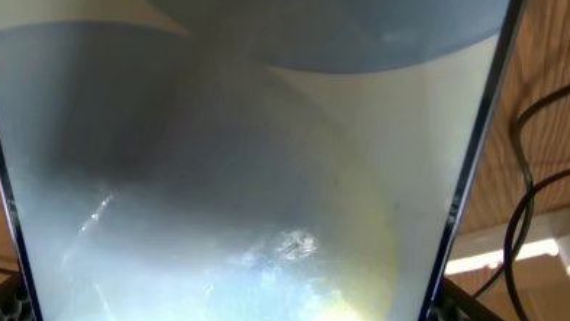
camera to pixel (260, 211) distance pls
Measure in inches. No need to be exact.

That's 3 inches.

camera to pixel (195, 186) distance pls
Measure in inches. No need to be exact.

That's 3 inches.

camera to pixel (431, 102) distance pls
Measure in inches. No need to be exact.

That's 3 inches.

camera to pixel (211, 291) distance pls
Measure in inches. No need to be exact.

That's 3 inches.

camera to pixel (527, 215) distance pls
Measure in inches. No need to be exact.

That's 14 inches.

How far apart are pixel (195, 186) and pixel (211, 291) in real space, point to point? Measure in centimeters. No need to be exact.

Looks like 2 centimeters.

